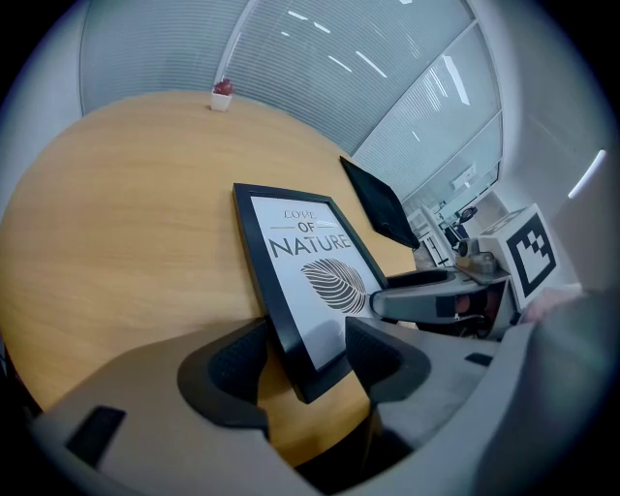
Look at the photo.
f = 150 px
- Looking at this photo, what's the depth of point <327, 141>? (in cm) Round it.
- About 57 centimeters from the camera.
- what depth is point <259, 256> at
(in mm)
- 124 millimeters or so.
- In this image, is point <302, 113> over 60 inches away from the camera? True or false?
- false
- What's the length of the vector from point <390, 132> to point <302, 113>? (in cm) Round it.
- About 76 centimeters apart.
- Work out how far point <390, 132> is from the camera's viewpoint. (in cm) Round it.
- Somewhere near 95 centimeters.
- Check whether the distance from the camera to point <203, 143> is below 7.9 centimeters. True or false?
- false
